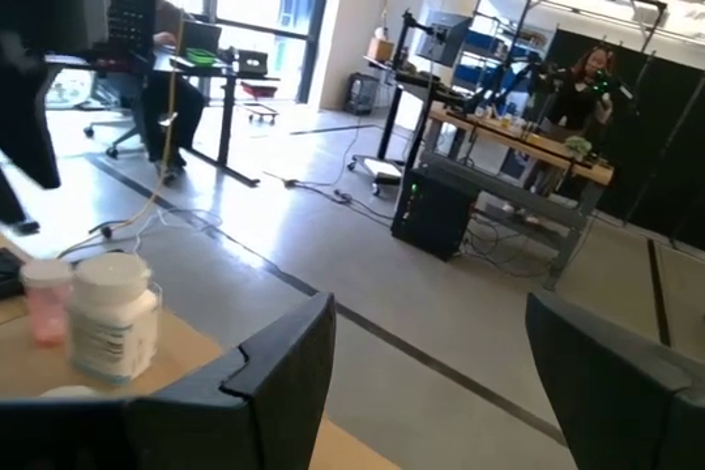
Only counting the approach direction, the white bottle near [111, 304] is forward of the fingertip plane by 0.138 metres.
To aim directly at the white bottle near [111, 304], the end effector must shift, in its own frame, down.
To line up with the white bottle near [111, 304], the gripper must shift left.
